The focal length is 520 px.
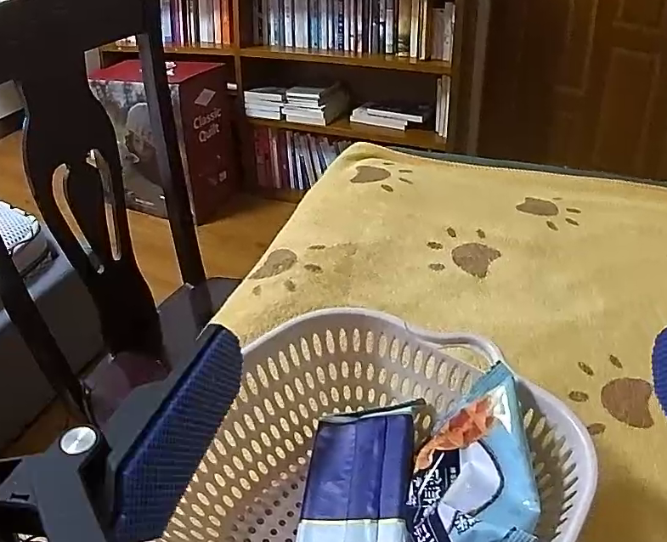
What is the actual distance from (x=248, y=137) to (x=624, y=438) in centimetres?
187.6

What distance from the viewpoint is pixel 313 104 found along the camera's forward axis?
5.797 feet

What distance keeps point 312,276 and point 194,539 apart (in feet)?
0.715

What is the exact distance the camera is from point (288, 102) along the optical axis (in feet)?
5.930

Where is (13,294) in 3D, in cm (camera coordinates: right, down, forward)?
(-41.0, 4.7, 57.6)

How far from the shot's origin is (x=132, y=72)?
1.785 metres

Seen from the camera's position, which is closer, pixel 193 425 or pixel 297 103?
pixel 193 425

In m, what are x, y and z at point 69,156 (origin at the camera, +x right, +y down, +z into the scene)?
(-0.369, -0.137, 0.643)

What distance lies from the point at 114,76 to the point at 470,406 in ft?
6.378

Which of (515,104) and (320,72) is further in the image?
(320,72)

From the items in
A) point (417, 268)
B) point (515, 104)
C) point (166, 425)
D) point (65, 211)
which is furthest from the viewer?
point (515, 104)

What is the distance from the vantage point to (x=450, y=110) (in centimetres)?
160.4

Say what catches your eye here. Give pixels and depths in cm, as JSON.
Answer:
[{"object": "beige perforated basket", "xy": [296, 393], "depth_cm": 27.3}, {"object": "dark wooden chair", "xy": [49, 104], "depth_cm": 59.4}, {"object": "yellow paw-print cloth", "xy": [618, 257], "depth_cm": 40.7}]

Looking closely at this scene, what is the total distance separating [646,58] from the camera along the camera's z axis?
1391 mm

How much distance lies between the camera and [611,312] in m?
0.356

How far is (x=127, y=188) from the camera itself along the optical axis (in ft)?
6.520

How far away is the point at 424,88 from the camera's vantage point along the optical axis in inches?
66.92

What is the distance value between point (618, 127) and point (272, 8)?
1309 millimetres
